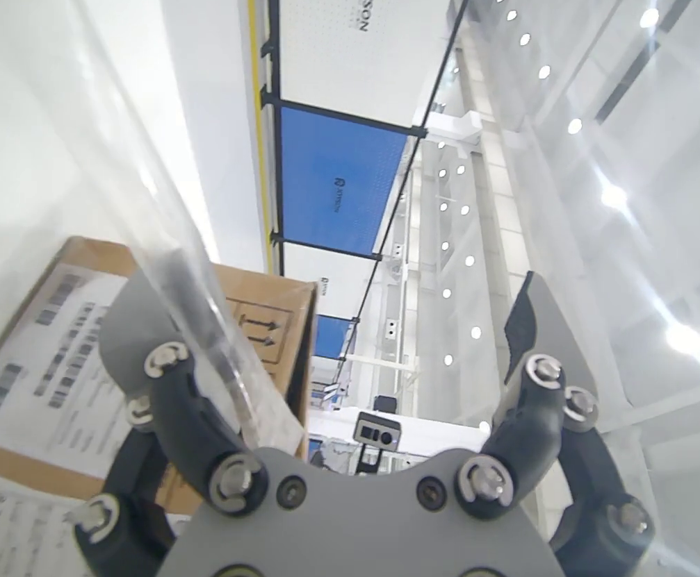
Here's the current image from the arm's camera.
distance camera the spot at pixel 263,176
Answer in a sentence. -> In camera coordinates, the spot at pixel 263,176 has a depth of 267.6 centimetres.
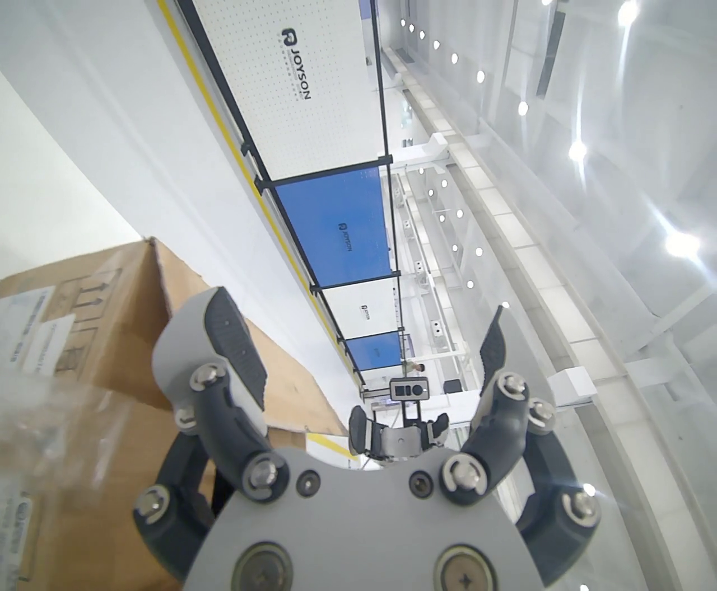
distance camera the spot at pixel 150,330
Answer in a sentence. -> In camera coordinates, the spot at pixel 150,330 has a depth of 15.2 centimetres.
